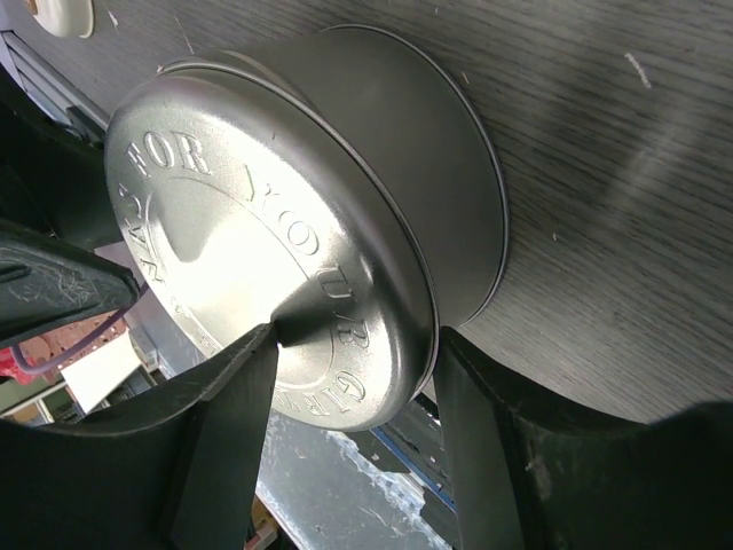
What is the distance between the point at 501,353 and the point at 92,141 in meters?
0.458

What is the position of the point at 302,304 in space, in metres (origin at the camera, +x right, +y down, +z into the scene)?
(-0.017, 0.007, 0.130)

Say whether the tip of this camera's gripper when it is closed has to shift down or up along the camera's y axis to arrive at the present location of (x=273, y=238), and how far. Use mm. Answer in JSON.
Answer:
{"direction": "up", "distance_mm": 29}

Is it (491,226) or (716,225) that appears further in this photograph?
(491,226)

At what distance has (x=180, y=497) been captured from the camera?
0.229 feet

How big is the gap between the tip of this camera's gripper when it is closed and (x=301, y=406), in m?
0.040

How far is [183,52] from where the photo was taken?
258 millimetres

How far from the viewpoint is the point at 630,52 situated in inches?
4.16

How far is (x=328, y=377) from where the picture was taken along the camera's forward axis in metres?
0.144

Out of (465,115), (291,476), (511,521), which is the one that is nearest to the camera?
(511,521)

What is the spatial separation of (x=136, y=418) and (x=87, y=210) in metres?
0.198

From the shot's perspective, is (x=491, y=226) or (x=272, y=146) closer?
(x=272, y=146)

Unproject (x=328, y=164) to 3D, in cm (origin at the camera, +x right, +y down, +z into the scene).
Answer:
(-0.8, -2.7, 10.5)

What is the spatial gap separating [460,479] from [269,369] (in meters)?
0.063

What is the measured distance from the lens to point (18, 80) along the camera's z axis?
607mm

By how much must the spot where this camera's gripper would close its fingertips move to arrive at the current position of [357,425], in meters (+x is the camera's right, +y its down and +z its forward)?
(0.001, 0.032, 0.004)

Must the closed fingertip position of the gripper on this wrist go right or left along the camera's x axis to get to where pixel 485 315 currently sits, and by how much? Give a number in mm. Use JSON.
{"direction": "right", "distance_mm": 52}

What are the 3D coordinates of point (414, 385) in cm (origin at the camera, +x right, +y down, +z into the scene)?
(1.6, 3.0, 13.0)

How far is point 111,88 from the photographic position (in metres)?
0.373

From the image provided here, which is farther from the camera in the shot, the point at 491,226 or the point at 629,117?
the point at 491,226

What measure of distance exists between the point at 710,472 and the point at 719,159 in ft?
0.318

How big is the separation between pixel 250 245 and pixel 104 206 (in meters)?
0.142

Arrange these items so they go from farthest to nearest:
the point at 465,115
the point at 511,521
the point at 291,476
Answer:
the point at 291,476 > the point at 465,115 > the point at 511,521

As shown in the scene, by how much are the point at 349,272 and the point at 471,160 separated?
0.053 m

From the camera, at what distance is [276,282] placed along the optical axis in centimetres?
13.3

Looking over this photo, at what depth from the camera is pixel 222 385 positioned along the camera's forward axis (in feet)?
0.303

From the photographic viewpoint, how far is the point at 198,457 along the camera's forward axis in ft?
0.254
